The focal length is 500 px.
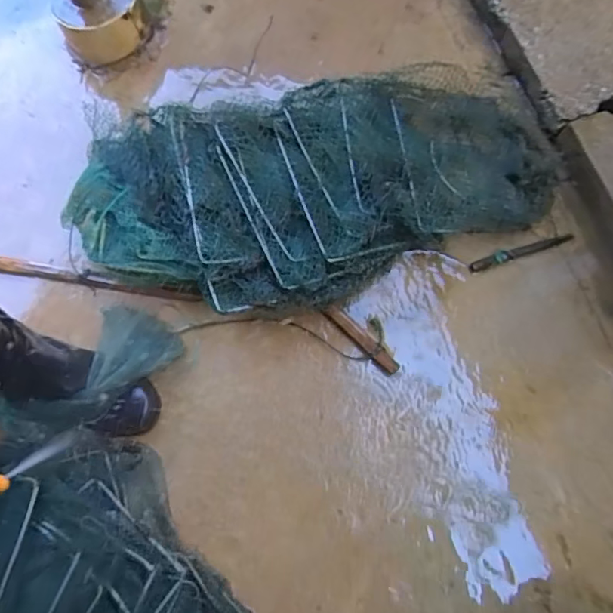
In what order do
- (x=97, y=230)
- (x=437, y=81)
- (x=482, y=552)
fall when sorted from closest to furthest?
(x=482, y=552) < (x=97, y=230) < (x=437, y=81)

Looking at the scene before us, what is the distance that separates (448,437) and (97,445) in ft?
1.660

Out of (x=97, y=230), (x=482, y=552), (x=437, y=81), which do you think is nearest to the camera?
(x=482, y=552)

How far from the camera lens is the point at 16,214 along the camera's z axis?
0.825 m

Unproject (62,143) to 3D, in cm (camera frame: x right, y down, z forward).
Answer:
(-42.5, -28.3, 86.3)

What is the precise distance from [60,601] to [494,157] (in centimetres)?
92.2

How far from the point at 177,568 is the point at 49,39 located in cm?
93.7

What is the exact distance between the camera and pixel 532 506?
27.32 inches

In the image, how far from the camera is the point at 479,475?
0.714 m

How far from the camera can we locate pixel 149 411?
724 mm

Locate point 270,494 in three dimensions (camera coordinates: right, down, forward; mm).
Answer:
(-51, 269, 711)

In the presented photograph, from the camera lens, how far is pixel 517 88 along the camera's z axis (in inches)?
35.25

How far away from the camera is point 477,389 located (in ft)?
2.456

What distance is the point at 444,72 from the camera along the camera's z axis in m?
0.844

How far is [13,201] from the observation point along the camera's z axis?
837 mm

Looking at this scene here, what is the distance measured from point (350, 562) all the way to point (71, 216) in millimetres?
647

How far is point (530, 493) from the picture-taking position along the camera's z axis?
699 millimetres

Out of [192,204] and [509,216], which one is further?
[509,216]

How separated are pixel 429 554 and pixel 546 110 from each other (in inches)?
29.27

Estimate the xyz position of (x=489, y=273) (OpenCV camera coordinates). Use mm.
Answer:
(295, -53, 798)

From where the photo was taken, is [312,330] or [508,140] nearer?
[312,330]

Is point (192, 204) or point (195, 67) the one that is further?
point (195, 67)

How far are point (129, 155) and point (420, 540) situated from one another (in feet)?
2.283
